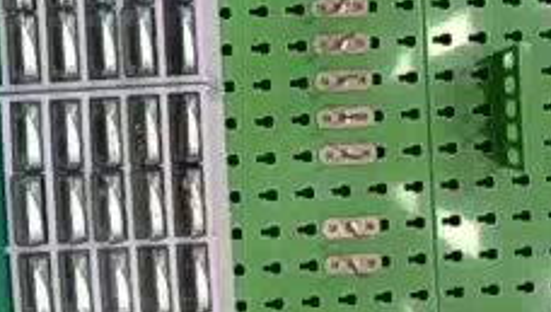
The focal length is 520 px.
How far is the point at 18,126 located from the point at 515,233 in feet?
2.082

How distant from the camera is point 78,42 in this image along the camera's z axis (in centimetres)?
55.8

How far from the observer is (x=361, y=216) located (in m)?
0.708

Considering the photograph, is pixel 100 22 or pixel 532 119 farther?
pixel 532 119

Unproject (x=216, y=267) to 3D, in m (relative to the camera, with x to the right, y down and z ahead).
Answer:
(-0.063, 0.119, 0.570)

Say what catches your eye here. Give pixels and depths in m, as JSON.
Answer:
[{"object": "small green rack", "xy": [511, 110], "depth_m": 0.651}]

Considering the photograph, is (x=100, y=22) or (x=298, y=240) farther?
(x=298, y=240)

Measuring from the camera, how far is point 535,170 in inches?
25.77

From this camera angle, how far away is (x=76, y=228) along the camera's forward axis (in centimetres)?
56.2

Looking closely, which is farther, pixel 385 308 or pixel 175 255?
pixel 385 308

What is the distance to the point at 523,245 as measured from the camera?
70.7 cm

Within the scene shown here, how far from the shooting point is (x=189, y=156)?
1.817 ft

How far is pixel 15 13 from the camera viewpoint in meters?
0.553

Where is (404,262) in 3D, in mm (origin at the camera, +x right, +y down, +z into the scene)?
(177, 145, 712)

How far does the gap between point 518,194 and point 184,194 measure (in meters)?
0.451

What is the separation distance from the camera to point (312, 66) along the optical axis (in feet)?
2.299

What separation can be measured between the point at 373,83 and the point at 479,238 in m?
0.258

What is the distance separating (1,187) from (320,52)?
16.24 inches
